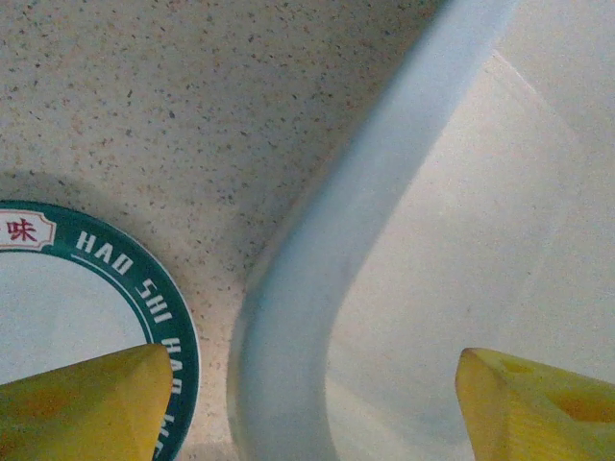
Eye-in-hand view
Please report how much more distance separates the camera from point (436,158) than from point (140,176).
=> 0.061 m
how far away is point (586,294) from the camera in this shot
=> 0.314 m
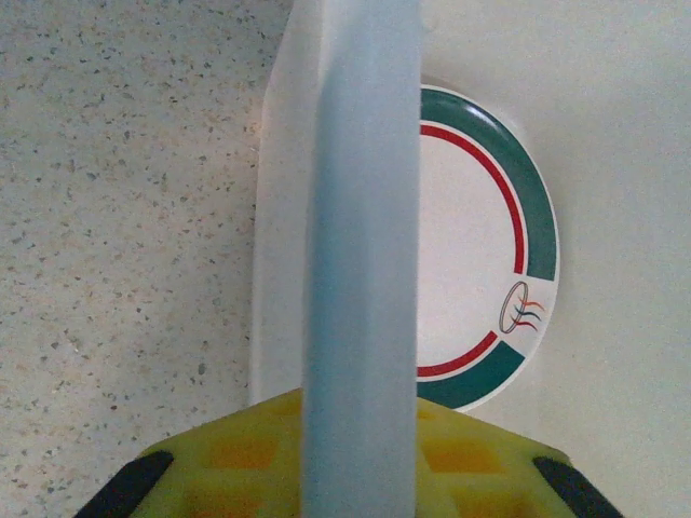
Please report how much more distance separates the camera from point (603,389) than from point (91,27).
=> 0.036 m
how far away is point (96,79) from the camera in this shot
=> 0.198 m
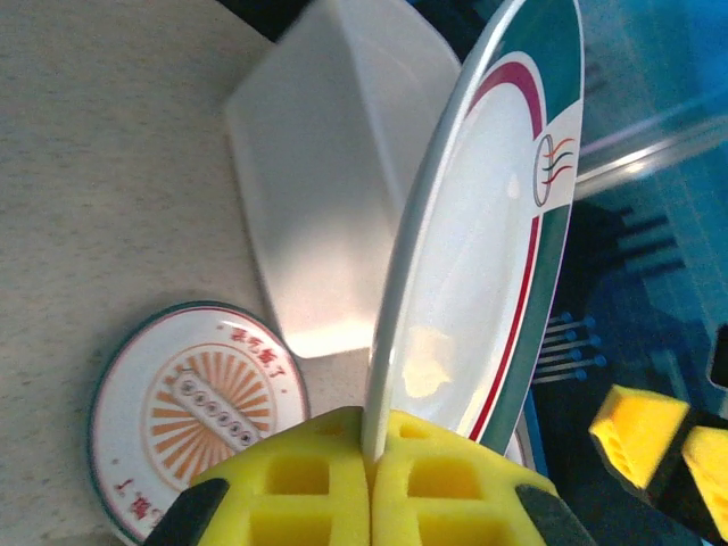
how far away is point (250,271) from the camera in this shot
=> 0.411 m
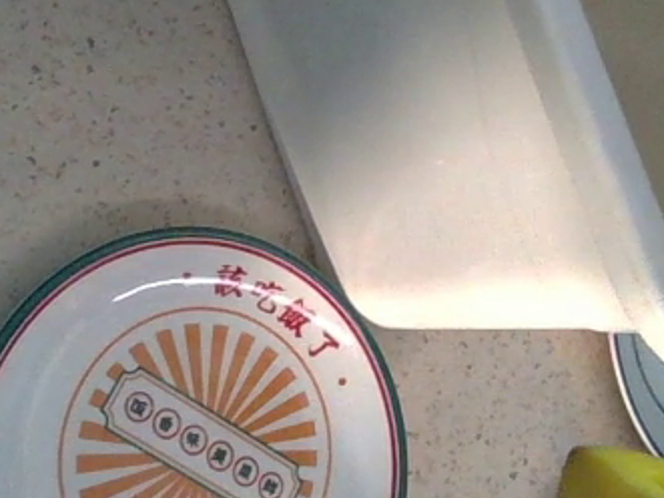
how far away is point (237,83) from the camera in this shot
=> 0.345 m
